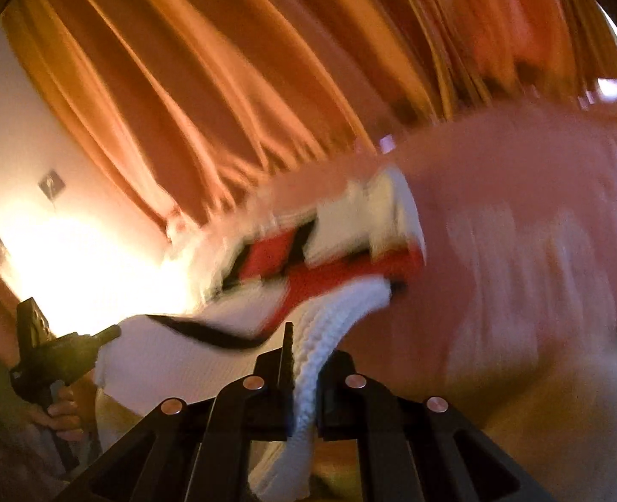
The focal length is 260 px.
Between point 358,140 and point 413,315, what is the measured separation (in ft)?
1.781

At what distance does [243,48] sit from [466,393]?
2.434ft

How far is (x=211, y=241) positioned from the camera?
0.755 metres

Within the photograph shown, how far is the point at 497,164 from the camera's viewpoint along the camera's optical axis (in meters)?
0.348

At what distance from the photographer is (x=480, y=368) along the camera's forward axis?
187mm

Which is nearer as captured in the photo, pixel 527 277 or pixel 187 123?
pixel 527 277

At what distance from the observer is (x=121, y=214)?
79.2cm

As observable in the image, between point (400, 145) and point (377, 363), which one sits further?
point (400, 145)

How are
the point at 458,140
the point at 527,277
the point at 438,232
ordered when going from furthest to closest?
1. the point at 458,140
2. the point at 438,232
3. the point at 527,277

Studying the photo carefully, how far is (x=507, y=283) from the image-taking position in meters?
0.225

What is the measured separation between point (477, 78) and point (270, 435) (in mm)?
738

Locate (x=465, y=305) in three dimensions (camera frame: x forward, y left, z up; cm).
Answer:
(24.3, -16.9, -5.6)

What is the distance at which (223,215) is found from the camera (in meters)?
0.840

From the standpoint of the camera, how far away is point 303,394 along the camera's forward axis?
0.260ft

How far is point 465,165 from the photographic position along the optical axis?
393 mm

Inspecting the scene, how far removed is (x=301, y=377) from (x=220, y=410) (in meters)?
0.031

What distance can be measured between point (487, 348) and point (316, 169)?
613 millimetres

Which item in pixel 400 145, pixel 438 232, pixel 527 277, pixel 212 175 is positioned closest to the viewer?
pixel 527 277

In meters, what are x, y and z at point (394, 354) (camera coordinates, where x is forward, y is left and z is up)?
(0.250, -0.091, -0.107)

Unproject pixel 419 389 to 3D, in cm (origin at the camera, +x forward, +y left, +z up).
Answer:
(20.9, -10.6, -12.9)

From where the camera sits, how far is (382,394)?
0.229 ft

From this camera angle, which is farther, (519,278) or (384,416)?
(519,278)

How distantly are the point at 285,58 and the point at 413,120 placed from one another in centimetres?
35.8
